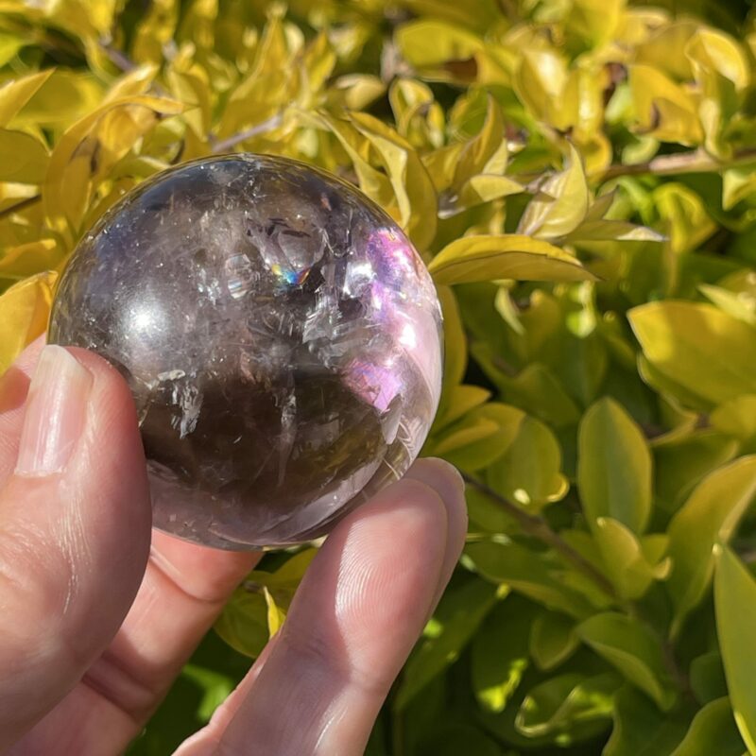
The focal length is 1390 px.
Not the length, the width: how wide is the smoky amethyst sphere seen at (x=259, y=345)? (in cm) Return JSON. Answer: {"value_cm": 5.1}
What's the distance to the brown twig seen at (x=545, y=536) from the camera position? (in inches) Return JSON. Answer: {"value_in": 11.2}
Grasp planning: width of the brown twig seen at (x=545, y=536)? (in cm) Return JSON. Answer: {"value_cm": 0.3}
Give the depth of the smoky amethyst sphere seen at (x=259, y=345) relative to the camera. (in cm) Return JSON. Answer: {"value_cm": 21.6}
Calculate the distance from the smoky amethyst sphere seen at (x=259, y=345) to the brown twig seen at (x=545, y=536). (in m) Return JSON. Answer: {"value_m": 0.095}
